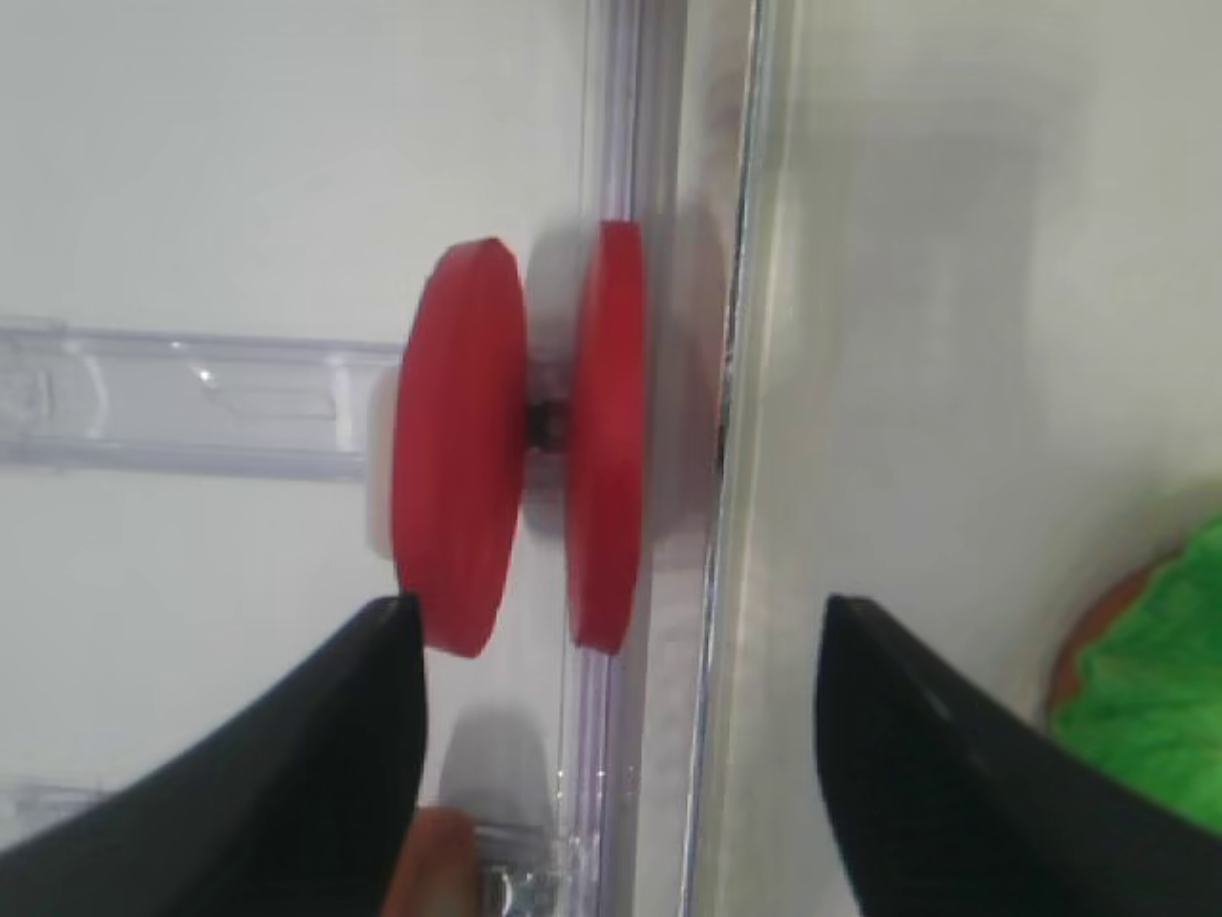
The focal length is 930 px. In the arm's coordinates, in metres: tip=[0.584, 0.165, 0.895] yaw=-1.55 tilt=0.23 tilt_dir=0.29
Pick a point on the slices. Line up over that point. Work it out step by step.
Slices: pixel (461, 461)
Spot straight below the gripper: (629, 558)
Error right in the picture ≈ -0.029 m
Error up in the picture ≈ 0.015 m
Picture right, in the arm's axes = (cos(yaw), sin(yaw)) = (cos(-1.55), sin(-1.55)) = (0.021, -1.000)
Picture up, in the arm's axes = (-sin(yaw), cos(yaw)) = (1.000, 0.021)
Move = error right × picture right + error up × picture up = -0.029 × (0.021, -1.000) + 0.015 × (1.000, 0.021) = (0.014, 0.029) m
Target = tip + move = (0.584, 0.165) + (0.014, 0.029) = (0.598, 0.194) m
Length of the move = √(0.014² + 0.029²) = 0.032 m
Lined up before moving (within 0.02 m)? 0.032 ≥ 0.02, so no
